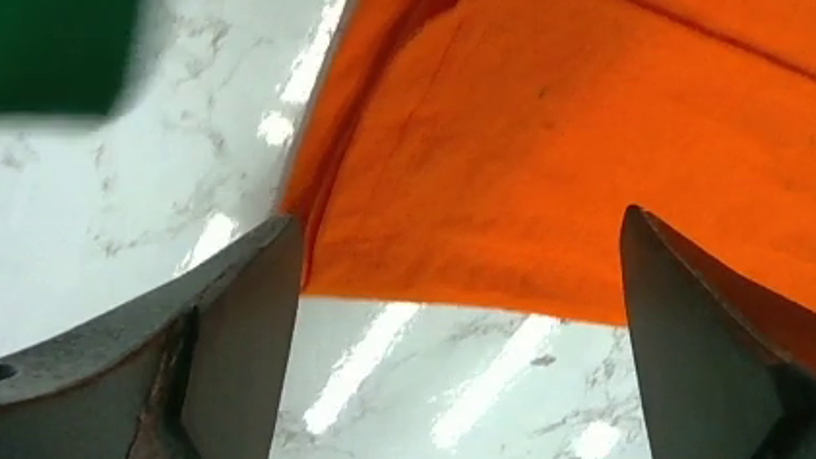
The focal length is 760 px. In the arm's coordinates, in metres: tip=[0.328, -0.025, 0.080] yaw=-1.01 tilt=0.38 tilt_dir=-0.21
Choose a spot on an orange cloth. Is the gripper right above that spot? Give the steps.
Orange cloth: at (768, 16)
Spot straight below the gripper: (393, 67)
Gap right in the image: about 0.116 m
Gap up in the image: about -0.002 m
Image right, in the arm's axes = (cos(yaw), sin(yaw)) = (cos(-1.01), sin(-1.01)) = (0.532, -0.847)
Image up, in the arm's axes = (-sin(yaw), cos(yaw)) = (0.847, 0.532)
Move = gap right * image right + gap up * image up = 0.116 * (0.532, -0.847) + (-0.002) * (0.847, 0.532) = (0.060, -0.099) m
Target = tip + move = (0.328, -0.025) + (0.060, -0.099) = (0.388, -0.124) m
Length of the move = sqrt(0.060^2 + (-0.099)^2) = 0.116 m
Lined up (within 0.02 m)? 0.116 >= 0.02, so no
